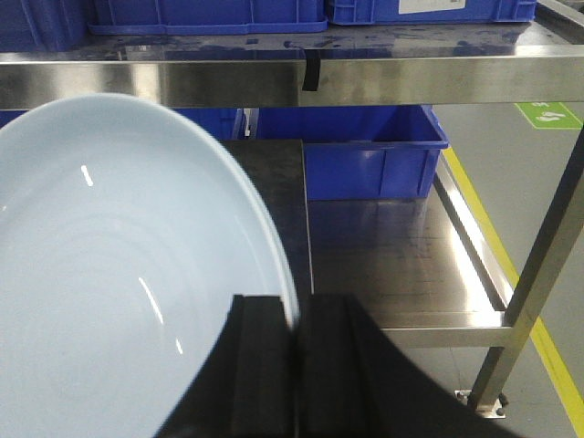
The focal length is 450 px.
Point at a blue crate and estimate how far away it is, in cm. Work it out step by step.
Pixel: (130, 17)
Opposite edges: (98, 17), (324, 17)
Span in pixels = 324 − 98 = 226 px
Actual span ≈ 32.8 cm
Distance from the camera = focal length × actual span ÷ span in pixels = 450 × 32.8 ÷ 226 = 65.3 cm
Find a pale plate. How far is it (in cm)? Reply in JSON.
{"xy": [134, 225], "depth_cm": 16.4}
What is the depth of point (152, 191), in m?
0.163
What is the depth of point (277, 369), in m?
0.087
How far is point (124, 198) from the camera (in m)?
0.166
